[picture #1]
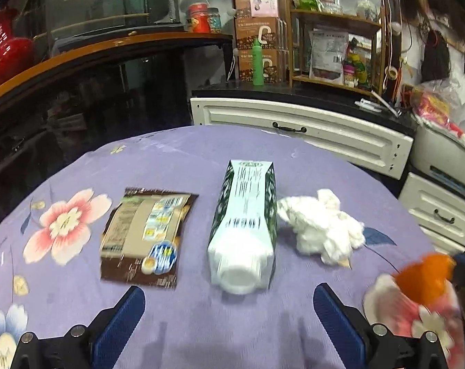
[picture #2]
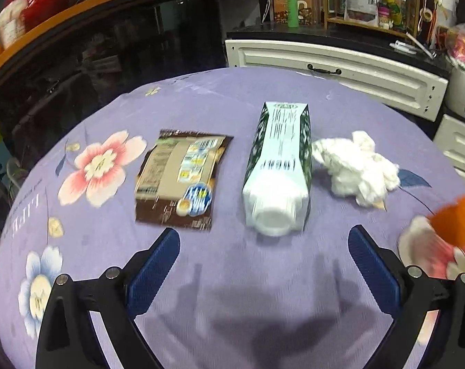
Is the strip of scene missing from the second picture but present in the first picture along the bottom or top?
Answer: top
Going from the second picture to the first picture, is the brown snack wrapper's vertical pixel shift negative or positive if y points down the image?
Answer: positive
